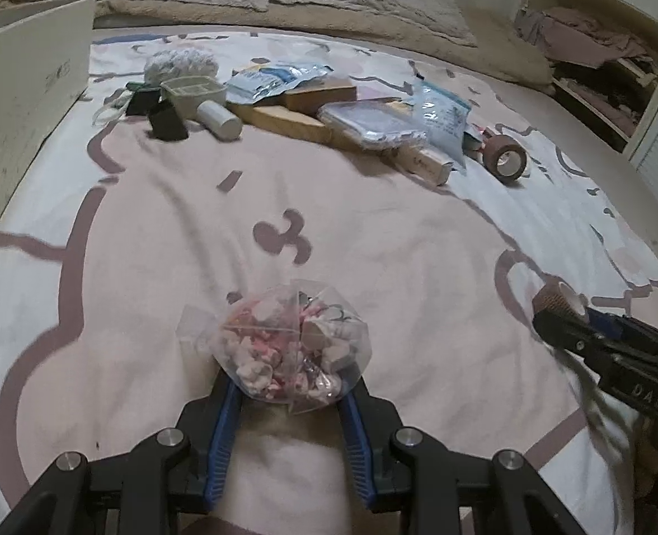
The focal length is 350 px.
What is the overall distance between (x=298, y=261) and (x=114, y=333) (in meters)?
0.089

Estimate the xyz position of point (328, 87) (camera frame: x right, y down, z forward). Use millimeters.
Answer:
(4, -158, 273)

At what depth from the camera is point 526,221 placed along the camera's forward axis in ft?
0.891

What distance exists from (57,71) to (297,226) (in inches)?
9.89

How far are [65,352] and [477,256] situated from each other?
0.745 feet

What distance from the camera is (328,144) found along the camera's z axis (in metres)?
0.262

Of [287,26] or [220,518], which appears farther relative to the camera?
[287,26]

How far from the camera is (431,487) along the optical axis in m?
0.059

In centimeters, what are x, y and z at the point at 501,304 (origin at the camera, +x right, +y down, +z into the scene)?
(10.1, 2.0, 18.3)

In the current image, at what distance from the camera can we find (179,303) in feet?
0.431

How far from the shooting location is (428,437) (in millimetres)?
76

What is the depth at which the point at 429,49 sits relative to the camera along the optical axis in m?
0.844

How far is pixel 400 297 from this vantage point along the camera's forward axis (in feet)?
0.538

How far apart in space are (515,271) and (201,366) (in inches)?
7.96

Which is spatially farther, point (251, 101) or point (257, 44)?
point (257, 44)

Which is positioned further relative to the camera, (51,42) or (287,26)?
(287,26)

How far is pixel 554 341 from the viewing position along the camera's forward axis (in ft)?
0.557
